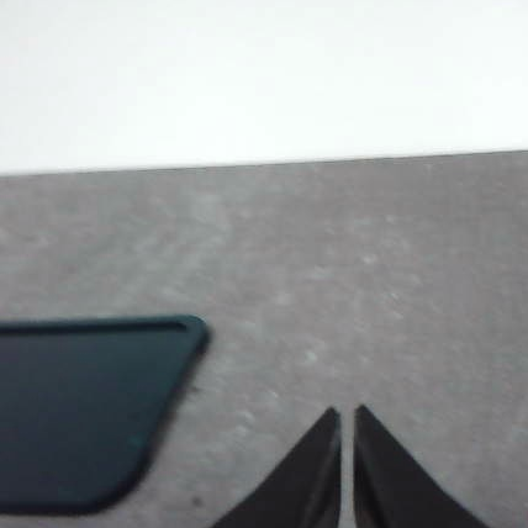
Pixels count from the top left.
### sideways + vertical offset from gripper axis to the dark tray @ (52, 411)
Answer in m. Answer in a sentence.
Aligning the claw with the dark tray @ (52, 411) in the tool frame takes 0.172 meters left and 0.113 meters down.

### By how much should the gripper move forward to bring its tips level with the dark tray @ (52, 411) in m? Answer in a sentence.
Along the gripper's pointing direction, the dark tray @ (52, 411) lies ahead of the fingertips by 0.178 meters.

